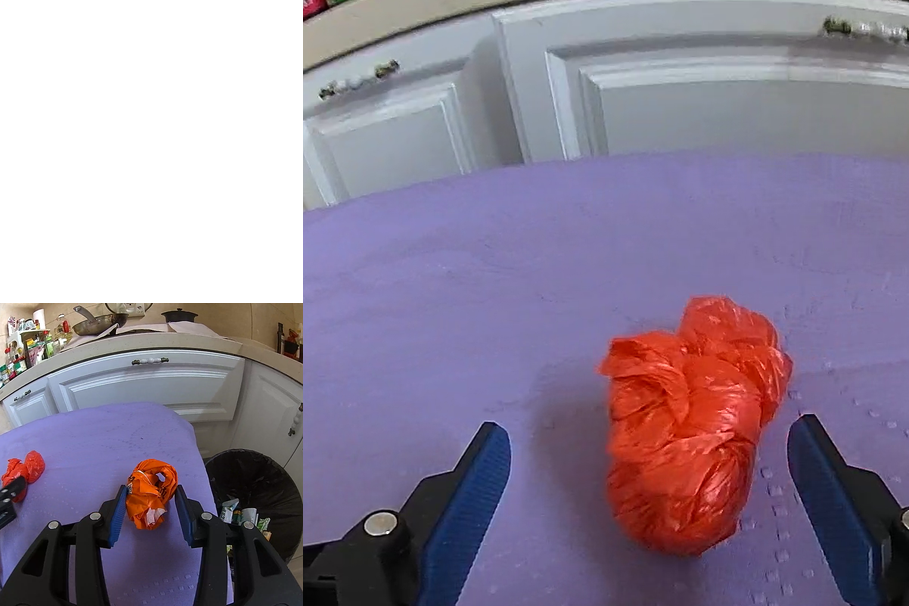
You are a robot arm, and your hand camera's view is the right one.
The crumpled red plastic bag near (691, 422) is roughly 1.7 inches across.
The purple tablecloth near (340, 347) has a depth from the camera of 7.8 inches.
